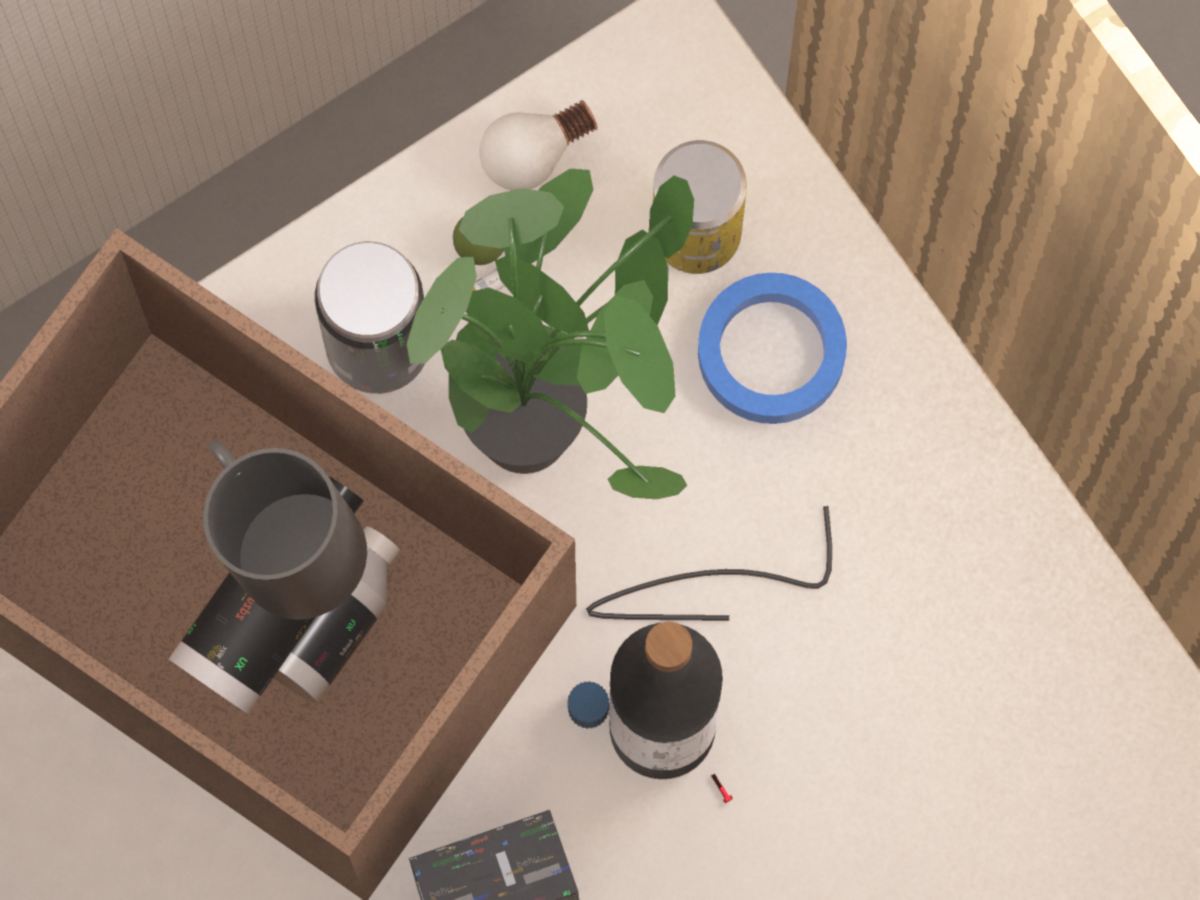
1. For point [182, 264] and the mug located at [284, 532], how much farther from the camera is the first?
(A) 0.89 meters
(B) 0.55 meters
(C) 1.44 meters
(A) 0.89 meters
2. Find the depth of the cap located at [588, 704].
(A) 3.11 meters
(B) 5.62 meters
(A) 3.11 meters
3. Find the depth of the can located at [712, 203].
(A) 1.85 meters
(B) 3.10 meters
(B) 3.10 meters
4. Point [33, 403] — depth?
(A) 1.35 meters
(B) 3.03 meters
(C) 2.02 meters
(D) 4.55 meters
(B) 3.03 meters
5. What distance is point [1049, 450] from the camera at?
(A) 10.10 meters
(B) 2.25 meters
(C) 6.12 meters
(D) 3.71 meters
(D) 3.71 meters
6. Depth reading at the bottle located at [664, 700]?
(A) 5.03 meters
(B) 2.92 meters
(B) 2.92 meters
7. Range to point [913, 421]?
(A) 3.19 meters
(B) 5.42 meters
(A) 3.19 meters
8. Camera-to-point [494, 205] range?
(A) 1.46 meters
(B) 2.96 meters
(B) 2.96 meters
